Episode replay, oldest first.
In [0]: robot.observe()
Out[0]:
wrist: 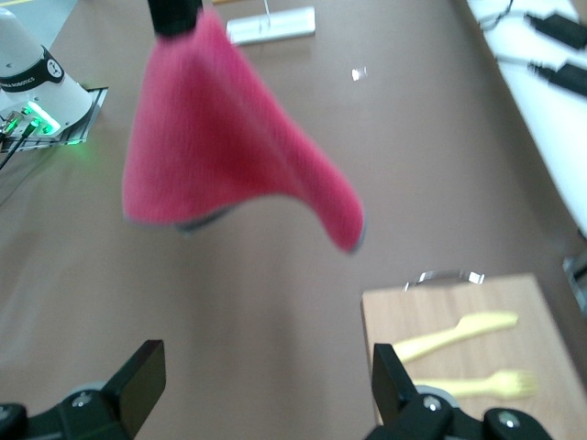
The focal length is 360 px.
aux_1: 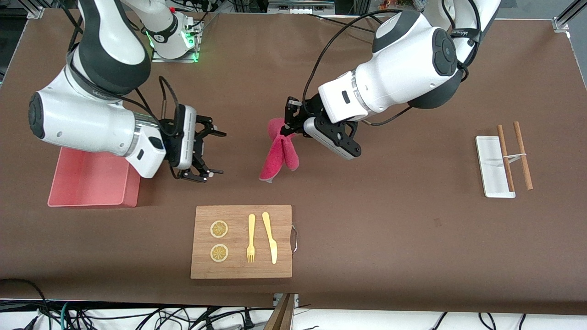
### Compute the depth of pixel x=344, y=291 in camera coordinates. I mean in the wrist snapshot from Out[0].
Approximately 53.1 centimetres.

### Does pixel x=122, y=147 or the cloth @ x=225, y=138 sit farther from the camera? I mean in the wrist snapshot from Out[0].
The more distant is pixel x=122, y=147.

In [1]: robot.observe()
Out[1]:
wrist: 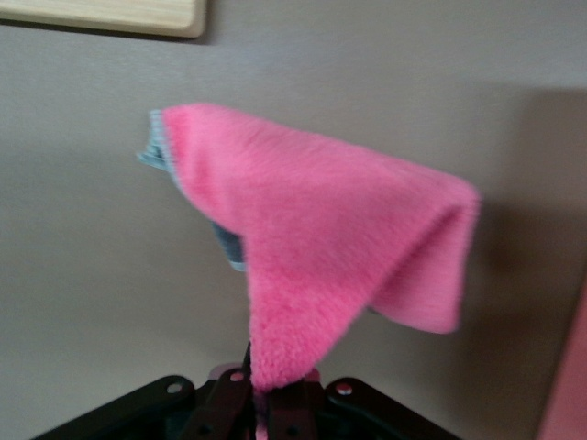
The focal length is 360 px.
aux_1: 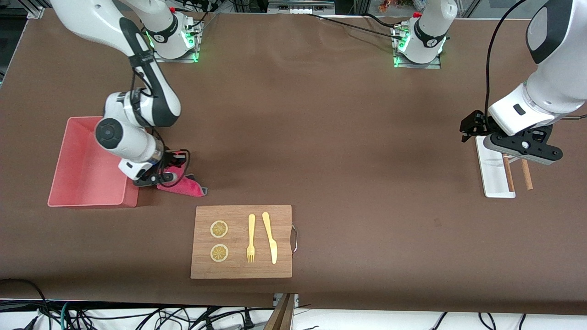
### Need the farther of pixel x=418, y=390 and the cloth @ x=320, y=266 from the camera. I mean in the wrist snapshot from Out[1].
Pixel x=418, y=390 is deeper.

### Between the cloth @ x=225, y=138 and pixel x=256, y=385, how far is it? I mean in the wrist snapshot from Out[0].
approx 38.2 centimetres

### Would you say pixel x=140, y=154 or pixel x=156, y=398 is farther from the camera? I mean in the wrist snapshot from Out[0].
Pixel x=140, y=154 sits farther back.

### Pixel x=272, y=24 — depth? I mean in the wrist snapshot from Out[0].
The camera is 93.2 centimetres from pixel x=272, y=24.

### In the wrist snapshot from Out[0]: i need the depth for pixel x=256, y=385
That's 48.3 centimetres.

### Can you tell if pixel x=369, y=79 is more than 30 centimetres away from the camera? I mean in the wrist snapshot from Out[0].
yes

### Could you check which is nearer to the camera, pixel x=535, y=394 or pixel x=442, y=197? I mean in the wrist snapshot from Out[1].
Pixel x=442, y=197 is closer.

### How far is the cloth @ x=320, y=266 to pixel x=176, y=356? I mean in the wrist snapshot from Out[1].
They're about 13.3 centimetres apart.

